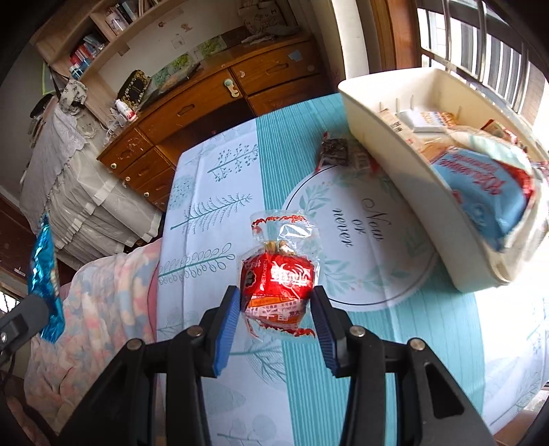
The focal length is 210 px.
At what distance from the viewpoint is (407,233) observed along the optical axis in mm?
208

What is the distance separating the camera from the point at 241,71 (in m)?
0.612

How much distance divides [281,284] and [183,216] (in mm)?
289

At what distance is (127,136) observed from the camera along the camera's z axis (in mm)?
735

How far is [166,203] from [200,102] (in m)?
0.725

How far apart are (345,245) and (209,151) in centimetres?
34.1

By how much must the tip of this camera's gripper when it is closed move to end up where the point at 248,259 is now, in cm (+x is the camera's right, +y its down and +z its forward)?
(-1.8, -2.2, 0.2)

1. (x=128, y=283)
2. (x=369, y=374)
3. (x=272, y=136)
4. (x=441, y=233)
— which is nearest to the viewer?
(x=369, y=374)

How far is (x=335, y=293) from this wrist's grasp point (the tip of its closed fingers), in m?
0.107

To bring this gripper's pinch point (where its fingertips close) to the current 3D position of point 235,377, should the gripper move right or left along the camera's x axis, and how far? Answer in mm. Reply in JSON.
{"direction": "left", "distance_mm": 48}

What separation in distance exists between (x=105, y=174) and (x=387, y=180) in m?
1.372

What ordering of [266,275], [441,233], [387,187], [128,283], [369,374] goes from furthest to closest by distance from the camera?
[128,283] → [387,187] → [441,233] → [266,275] → [369,374]

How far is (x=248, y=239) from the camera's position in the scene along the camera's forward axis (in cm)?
27.8

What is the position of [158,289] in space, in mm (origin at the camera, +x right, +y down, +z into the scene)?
(-194, 88, 301)

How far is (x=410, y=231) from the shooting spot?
8.17 inches

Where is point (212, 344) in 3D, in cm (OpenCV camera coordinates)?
(-2.4, 4.2, 7.1)

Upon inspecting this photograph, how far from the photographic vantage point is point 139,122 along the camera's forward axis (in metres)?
0.695

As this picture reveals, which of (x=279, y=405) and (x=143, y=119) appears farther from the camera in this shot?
(x=143, y=119)

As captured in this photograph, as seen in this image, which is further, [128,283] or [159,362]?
[128,283]

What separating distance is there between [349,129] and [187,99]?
28.15 inches

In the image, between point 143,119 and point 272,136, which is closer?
point 272,136

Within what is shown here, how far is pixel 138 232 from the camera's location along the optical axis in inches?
46.66

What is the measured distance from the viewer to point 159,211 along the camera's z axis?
1.329m

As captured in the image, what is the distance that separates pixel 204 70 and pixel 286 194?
0.781 m

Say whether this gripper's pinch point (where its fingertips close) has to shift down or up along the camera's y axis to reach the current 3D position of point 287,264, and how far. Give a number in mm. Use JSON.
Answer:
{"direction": "up", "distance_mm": 20}

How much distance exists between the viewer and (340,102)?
0.343 meters

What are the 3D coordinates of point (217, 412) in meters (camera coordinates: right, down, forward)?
(-0.072, 0.221, 0.187)
